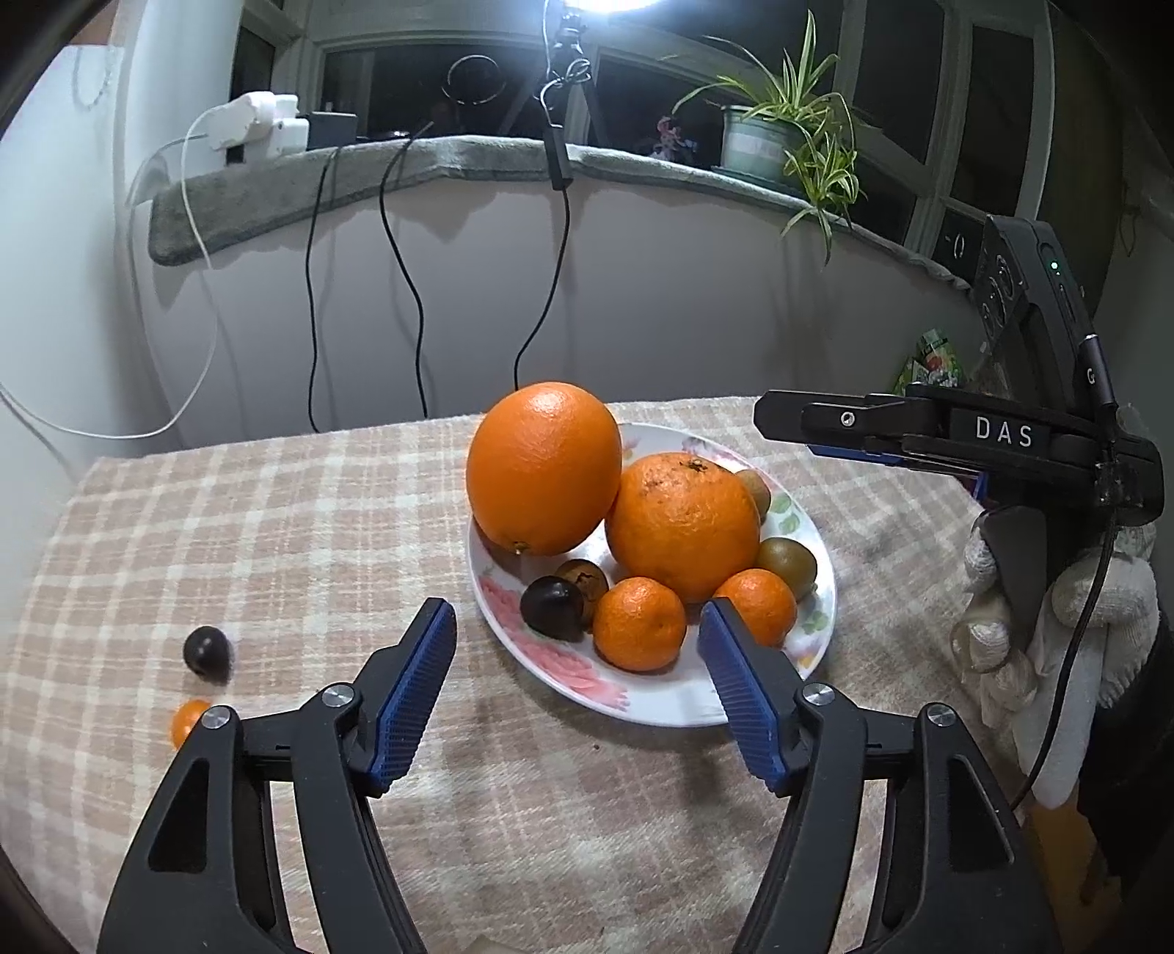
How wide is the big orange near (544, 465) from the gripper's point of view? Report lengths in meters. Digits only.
0.063

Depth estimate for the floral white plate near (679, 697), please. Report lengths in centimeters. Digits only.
15.3

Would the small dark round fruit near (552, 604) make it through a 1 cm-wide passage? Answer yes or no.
no

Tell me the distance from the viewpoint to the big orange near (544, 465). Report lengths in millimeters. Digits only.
167

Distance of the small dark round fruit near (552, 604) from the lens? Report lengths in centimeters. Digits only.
16.5

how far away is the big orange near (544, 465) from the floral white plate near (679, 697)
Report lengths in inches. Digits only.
4.0

